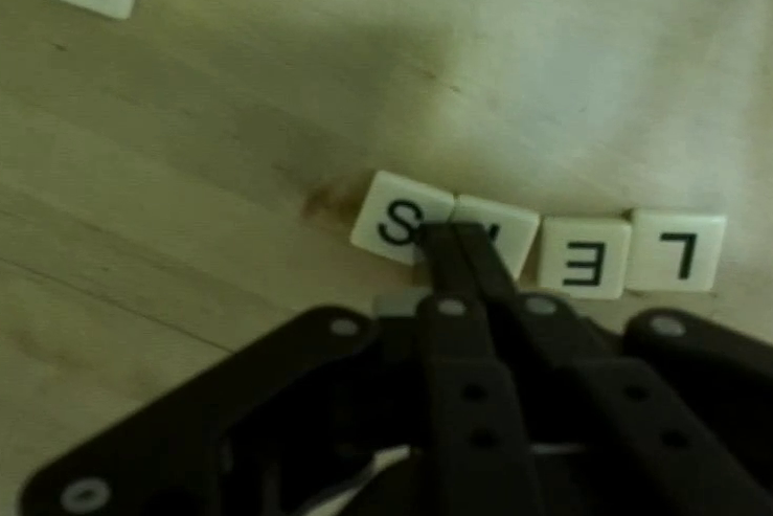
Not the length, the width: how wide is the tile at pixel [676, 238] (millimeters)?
19
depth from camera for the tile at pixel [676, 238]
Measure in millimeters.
166
